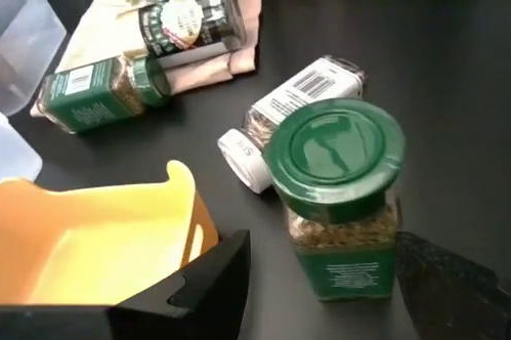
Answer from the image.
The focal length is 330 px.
1. Hooking the small orange bin near (x=90, y=244) and towing it rightward across the picture would take it which way, toward the centre or away from the centre?
Toward the centre.
2. Which side of the photo is the green-lidded jar near (x=101, y=92) on, right or left?
Left.
